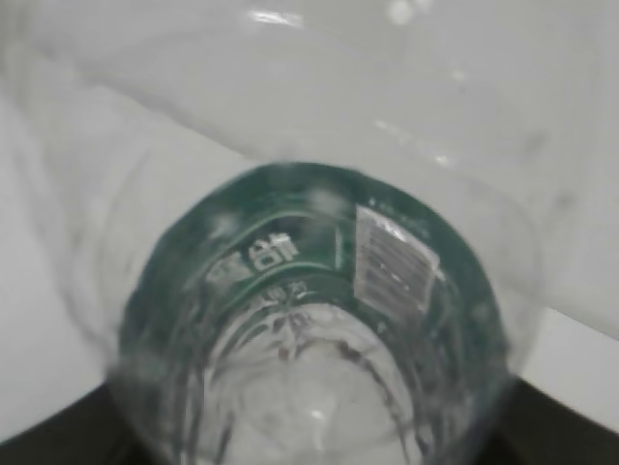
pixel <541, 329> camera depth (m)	0.46
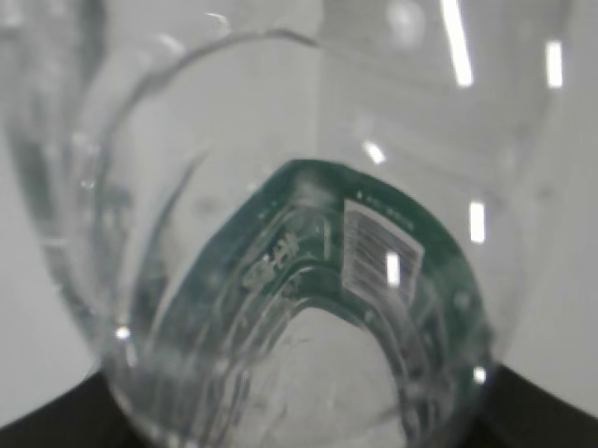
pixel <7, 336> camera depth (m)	0.37
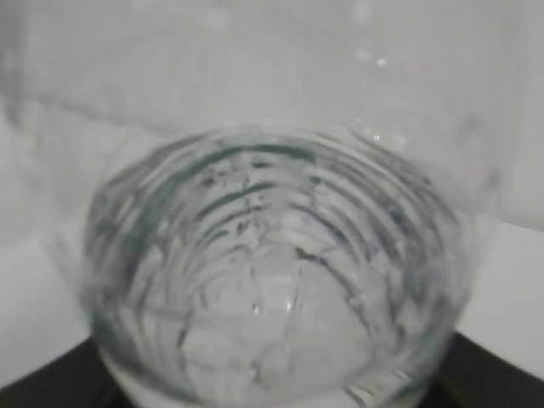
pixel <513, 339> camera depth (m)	0.34
